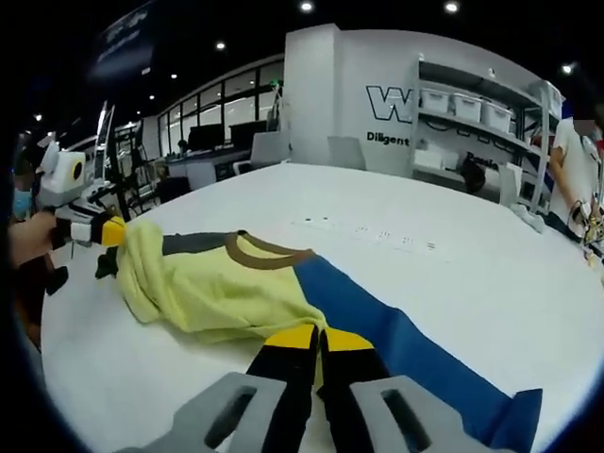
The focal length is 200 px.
- What depth would a depth sensor at the camera report for the surface at 265,87 in m?
= 2.83
- From this vantage point, how far off is the surface at 414,215 in m?
= 0.41
- How far does the camera sit from the surface at 290,86 in m?
= 2.03
- How far into the scene is the surface at 180,315, counting from the camera in m?
= 0.15
- What distance is the surface at 167,127 from the camera at in m?
= 4.22
- Estimate, in the real 3D scene, the distance from the surface at 167,127 to the surface at 238,221. Give it in m.
= 6.67
- Please tell me whether the surface at 343,128 or the surface at 238,221 is farther from the camera.
= surface at 343,128
- Give an estimate of the distance between the surface at 414,215 and the surface at 265,87. Give it in m.
= 3.79
